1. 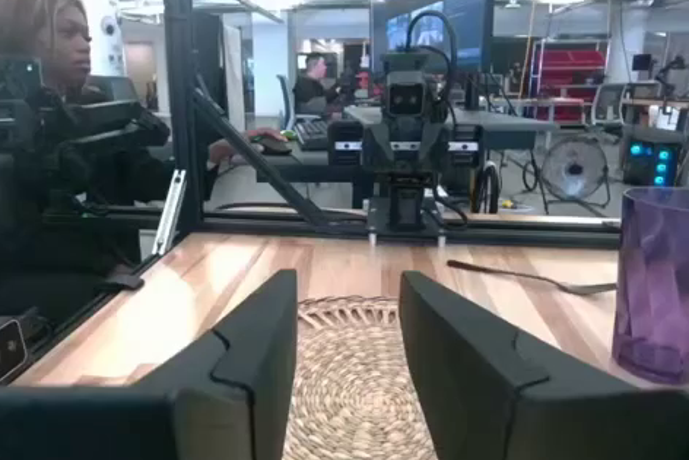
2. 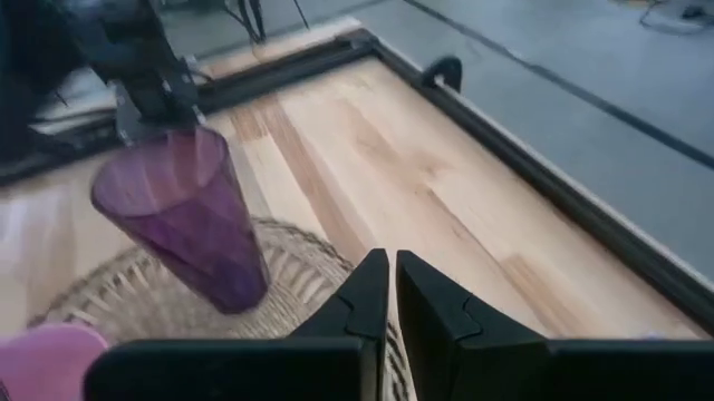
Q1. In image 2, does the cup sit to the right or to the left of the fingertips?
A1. Left

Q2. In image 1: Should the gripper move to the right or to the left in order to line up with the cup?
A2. Right

